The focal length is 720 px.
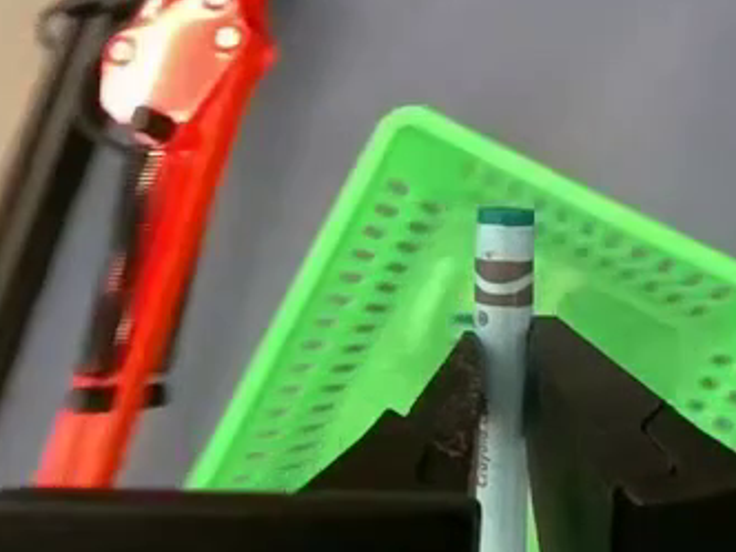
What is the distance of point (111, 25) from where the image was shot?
0.830 feet

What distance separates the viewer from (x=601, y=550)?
62 mm

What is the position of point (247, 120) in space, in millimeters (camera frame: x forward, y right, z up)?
(262, -44, 57)

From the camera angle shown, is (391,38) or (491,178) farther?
(391,38)

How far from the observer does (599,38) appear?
0.731 feet

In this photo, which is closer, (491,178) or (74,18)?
(491,178)

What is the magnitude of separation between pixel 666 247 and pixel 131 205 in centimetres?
14.6

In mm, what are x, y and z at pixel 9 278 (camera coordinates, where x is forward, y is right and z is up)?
(268, -129, 0)

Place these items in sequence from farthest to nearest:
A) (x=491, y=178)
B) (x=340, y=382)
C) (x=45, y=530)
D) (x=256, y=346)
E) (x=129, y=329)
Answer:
(x=256, y=346), (x=340, y=382), (x=129, y=329), (x=491, y=178), (x=45, y=530)

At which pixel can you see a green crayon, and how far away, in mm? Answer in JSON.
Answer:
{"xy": [502, 311], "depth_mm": 101}

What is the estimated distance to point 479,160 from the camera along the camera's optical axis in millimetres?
176

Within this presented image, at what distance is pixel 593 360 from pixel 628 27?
0.168 m

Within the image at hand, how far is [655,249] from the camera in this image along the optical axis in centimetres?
16.6

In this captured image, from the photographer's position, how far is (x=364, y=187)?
18.5 cm

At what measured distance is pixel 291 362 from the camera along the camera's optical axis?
19.8cm

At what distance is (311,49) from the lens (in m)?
0.256

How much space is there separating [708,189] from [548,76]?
0.062 meters

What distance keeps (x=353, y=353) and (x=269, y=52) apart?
0.313 ft

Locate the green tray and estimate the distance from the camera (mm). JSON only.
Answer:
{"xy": [433, 284], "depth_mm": 232}
